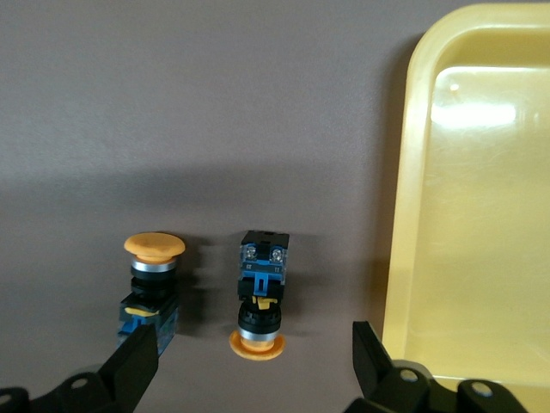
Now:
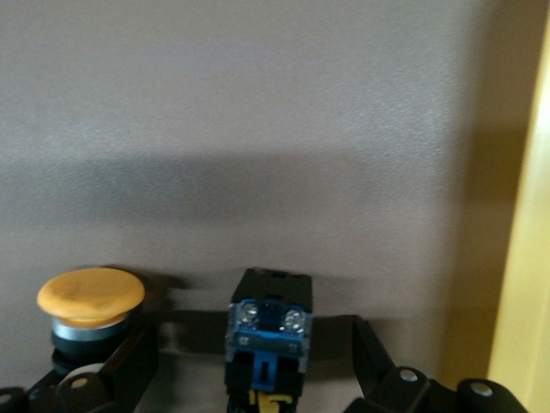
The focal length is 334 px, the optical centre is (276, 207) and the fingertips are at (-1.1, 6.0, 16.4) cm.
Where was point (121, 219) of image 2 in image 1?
[168, 201]
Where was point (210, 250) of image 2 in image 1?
[225, 221]
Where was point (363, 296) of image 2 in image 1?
[322, 246]
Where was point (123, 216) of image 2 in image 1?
[169, 199]
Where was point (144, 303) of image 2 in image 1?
[184, 253]
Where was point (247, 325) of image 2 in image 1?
[250, 258]
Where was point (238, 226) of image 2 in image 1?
[243, 205]
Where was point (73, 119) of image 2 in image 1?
[137, 138]
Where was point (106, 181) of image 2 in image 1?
[158, 177]
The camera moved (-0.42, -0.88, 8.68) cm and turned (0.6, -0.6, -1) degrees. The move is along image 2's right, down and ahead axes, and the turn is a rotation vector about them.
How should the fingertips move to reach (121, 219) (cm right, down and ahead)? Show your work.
In image 1: (168, 201)
Lens distortion: small
With the camera's turn undone = (168, 201) rotated by (-0.6, 0.6, 1) degrees = (172, 203)
Parallax in x = 172 - 121 = 51 px
Pixels from centre = 172 - 276 = -104 px
Depth = (focal length * move right - pixels from centre * move ahead) / parallax = (334 * (-0.42) - (-104) * 8.68) / 51 = (-140.28 - (-902.72)) / 51 = 762.44 / 51 = 14.9 cm
Right of the camera = (x - centre x) * depth / focal length = (121 - 276) * 14.9 / 334 = -6.9 cm
Down from the camera = (y - centre y) * depth / focal length = (219 - 207) * 14.9 / 334 = 0.5 cm
From the fingertips = (right, down, depth) - fingertips = (-6.9, 0.5, 14.9) - (-1.1, 6.0, 16.4) = (-5.8, -5.5, -1.5) cm
Is that point where the fingertips would close? no
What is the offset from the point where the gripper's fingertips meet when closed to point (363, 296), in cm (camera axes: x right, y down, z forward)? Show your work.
In image 1: (322, 246)
Lens distortion: small
With the camera's turn undone = (322, 246) rotated by (-0.6, 0.6, 1) degrees = (325, 250)
Parallax in y = 250 - 296 = -46 px
Pixels from centre = 250 - 207 = 43 px
Depth = (focal length * move down - pixels from centre * move ahead) / parallax = (334 * (-0.88) - 43 * 8.68) / (-46) = (-293.92 - 373.24) / (-46) = -667.16 / (-46) = 14.5 cm
Right of the camera = (x - centre x) * depth / focal length = (363 - 276) * 14.5 / 334 = 3.8 cm
Down from the camera = (y - centre y) * depth / focal length = (296 - 207) * 14.5 / 334 = 3.9 cm
From the fingertips = (right, down, depth) - fingertips = (3.8, 3.9, 14.5) - (-1.1, 6.0, 16.4) = (4.9, -2.1, -1.9) cm
Is that point where the fingertips would close? no
